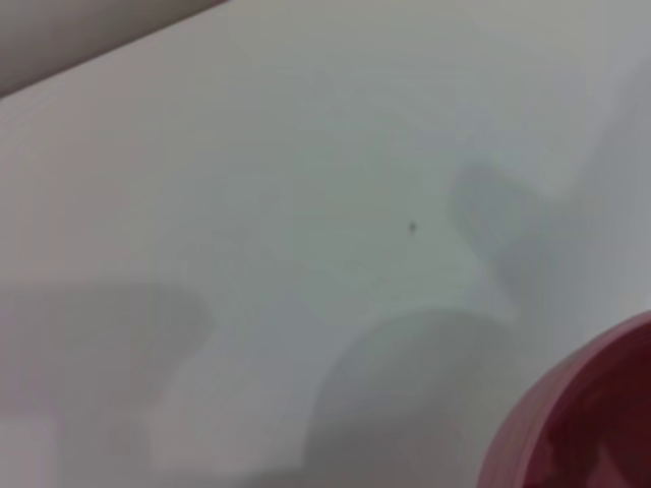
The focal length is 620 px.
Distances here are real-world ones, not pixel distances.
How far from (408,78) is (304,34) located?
68 millimetres

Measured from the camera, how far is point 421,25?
390 mm

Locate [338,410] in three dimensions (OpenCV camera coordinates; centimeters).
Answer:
(0.9, 7.5, 28.6)

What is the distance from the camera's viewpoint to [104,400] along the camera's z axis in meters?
0.275

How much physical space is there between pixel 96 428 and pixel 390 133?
0.704 ft

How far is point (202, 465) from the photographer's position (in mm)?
269

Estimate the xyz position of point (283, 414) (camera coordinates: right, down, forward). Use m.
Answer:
(-0.016, 0.076, 0.282)

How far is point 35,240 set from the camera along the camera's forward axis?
302 millimetres

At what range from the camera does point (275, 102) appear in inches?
13.87

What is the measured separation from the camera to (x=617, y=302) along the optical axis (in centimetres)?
32.6

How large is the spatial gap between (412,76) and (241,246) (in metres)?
0.151

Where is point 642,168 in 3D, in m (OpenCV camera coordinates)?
(0.189, -0.046, 0.366)

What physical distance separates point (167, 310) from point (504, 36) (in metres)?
0.269

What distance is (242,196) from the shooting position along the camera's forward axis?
32.5 cm

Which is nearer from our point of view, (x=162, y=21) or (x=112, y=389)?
(x=112, y=389)

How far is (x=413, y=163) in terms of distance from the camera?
0.347 metres

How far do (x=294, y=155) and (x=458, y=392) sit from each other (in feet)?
0.494

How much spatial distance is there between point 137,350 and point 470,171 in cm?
20.1

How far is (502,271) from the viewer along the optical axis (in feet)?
1.069
